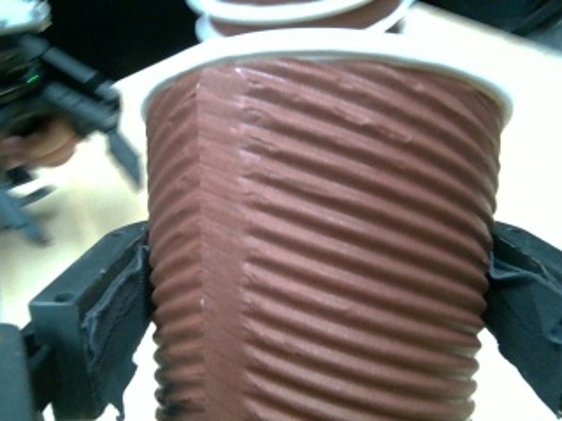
Q: Distance of the point at column 425, row 285 from camera < 2 inches?
a. No
b. Yes
A: a
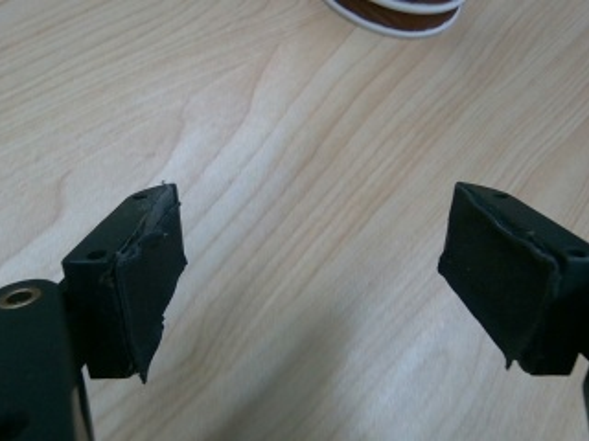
Q: Distance of the point at column 455, row 333 from camera < 10 inches?
a. No
b. Yes
A: b
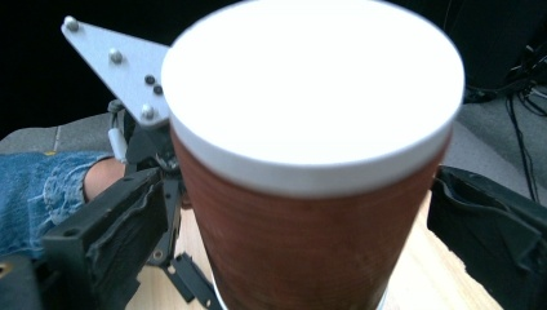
Q: Distance of the point at column 436, row 22 from camera < 25 inches?
a. Yes
b. No
A: b
